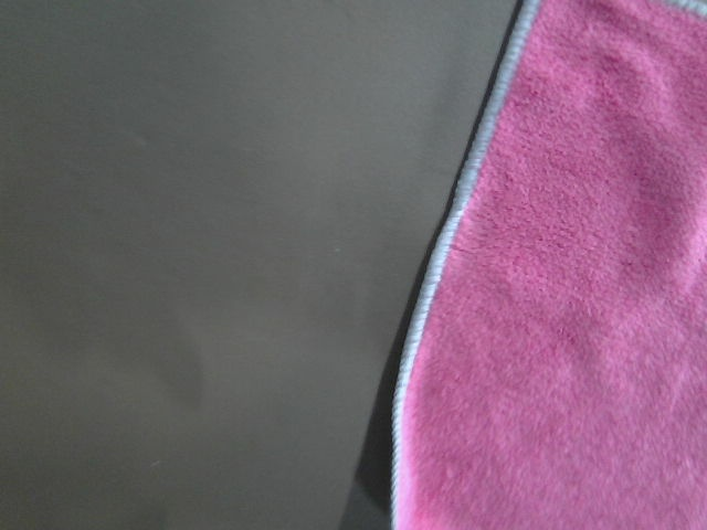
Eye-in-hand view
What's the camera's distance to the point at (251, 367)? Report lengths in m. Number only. 0.209
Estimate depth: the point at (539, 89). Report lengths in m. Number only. 0.206
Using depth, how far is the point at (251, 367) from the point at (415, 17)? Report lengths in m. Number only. 0.155
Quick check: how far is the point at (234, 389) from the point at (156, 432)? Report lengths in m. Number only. 0.036
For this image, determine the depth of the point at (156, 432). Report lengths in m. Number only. 0.207
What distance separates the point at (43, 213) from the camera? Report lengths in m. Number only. 0.200
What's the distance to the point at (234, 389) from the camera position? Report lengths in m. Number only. 0.209
